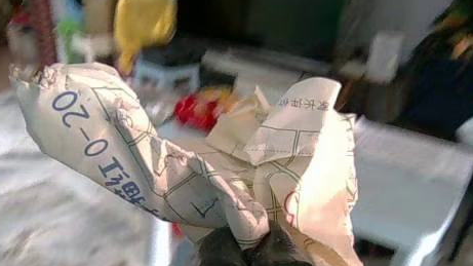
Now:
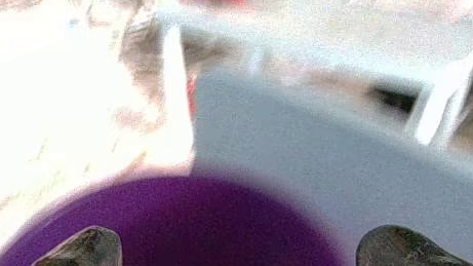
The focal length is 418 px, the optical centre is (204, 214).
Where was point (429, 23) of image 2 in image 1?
[407, 183]
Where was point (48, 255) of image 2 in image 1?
on the gripper
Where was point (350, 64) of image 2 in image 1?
hidden
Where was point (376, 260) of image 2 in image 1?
on the gripper
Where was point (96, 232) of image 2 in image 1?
on the gripper
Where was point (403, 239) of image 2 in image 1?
on the gripper
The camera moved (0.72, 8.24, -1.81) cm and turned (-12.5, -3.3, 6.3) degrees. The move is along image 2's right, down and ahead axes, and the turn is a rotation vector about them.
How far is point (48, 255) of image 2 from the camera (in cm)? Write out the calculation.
In image 1: it moves with the camera, so can't triangulate
Depth ≈ 8.5 cm
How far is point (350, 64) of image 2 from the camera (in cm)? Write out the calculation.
In image 1: hidden, so can't triangulate
Depth ≈ 82.5 cm
